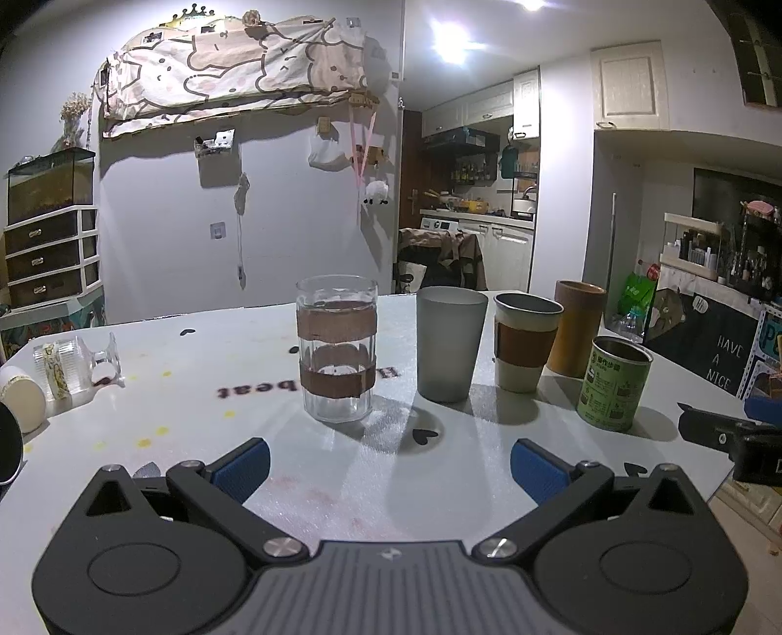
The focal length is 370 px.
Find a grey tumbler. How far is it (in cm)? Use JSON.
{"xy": [449, 314], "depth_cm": 34.5}
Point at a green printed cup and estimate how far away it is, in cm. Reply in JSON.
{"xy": [617, 371], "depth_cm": 31.3}
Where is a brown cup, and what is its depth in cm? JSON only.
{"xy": [582, 301], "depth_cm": 41.5}
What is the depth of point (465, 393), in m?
0.394
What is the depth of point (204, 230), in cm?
109.3
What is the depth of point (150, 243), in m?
1.029
